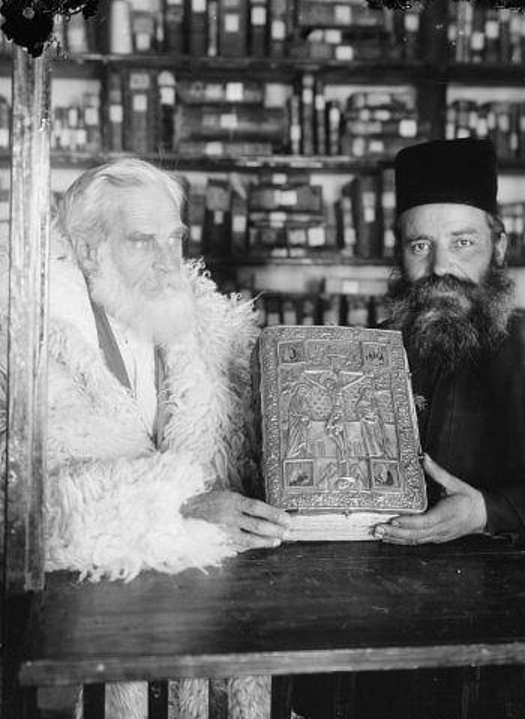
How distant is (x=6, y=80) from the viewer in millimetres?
2510

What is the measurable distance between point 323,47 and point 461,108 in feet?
1.73

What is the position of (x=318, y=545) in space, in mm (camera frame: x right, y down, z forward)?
(96, 318, 1370)

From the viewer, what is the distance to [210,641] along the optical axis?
1.06 metres

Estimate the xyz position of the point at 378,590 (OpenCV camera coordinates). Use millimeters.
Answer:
(175, 348, 1208)

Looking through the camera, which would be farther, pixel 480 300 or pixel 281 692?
pixel 480 300

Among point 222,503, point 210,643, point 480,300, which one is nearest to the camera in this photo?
point 210,643

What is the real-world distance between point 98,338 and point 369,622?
0.69 m

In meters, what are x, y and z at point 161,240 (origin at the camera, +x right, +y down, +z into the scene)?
(-0.20, -0.23, 1.54)

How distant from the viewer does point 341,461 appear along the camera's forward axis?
1364 millimetres

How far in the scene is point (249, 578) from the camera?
4.04 ft

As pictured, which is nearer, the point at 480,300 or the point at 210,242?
the point at 480,300

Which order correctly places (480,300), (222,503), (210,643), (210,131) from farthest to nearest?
1. (210,131)
2. (480,300)
3. (222,503)
4. (210,643)

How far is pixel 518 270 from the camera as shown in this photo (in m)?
2.76

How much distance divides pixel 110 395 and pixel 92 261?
0.93 feet

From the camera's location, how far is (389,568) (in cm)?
129

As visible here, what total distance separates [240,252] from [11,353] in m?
1.60

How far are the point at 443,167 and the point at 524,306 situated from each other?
111cm

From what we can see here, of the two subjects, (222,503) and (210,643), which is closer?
(210,643)

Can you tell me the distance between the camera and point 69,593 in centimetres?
120

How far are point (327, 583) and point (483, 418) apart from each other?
23.5 inches

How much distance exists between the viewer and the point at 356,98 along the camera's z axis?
2721 mm

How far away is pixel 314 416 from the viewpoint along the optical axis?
140 cm
